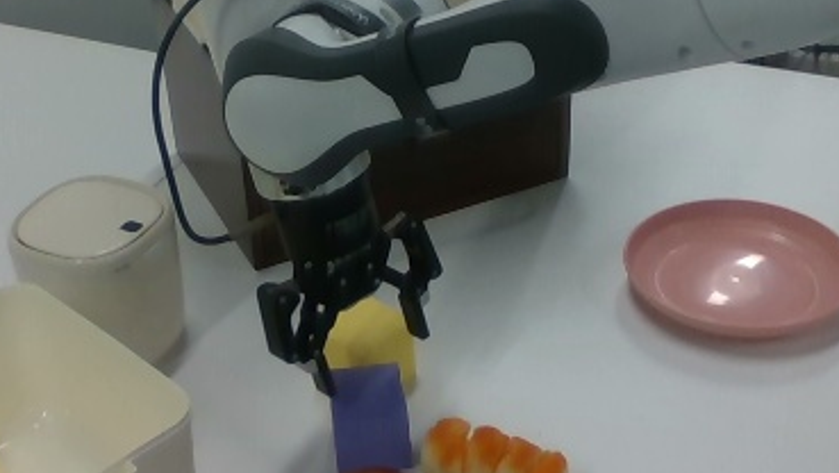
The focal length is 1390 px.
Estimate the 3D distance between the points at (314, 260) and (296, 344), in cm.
6.6
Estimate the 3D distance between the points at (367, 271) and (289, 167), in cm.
22.0
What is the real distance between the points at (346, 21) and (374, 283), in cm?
26.7
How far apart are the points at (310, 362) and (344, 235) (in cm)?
10.9
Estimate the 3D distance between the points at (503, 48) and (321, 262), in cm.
31.0
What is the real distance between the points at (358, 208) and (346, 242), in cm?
2.6
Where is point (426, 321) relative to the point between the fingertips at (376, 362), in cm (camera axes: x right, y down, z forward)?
3.9, -3.1, 0.4
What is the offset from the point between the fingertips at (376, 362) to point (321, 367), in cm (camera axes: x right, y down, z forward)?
-4.3, -0.1, -3.7
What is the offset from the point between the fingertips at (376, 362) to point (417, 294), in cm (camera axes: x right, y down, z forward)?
3.1, -5.4, -0.8
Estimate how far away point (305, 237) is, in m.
1.00
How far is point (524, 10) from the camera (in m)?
0.73
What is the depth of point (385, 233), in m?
1.05
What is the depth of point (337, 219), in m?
0.99
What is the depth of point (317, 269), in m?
1.02
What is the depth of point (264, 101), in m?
0.82
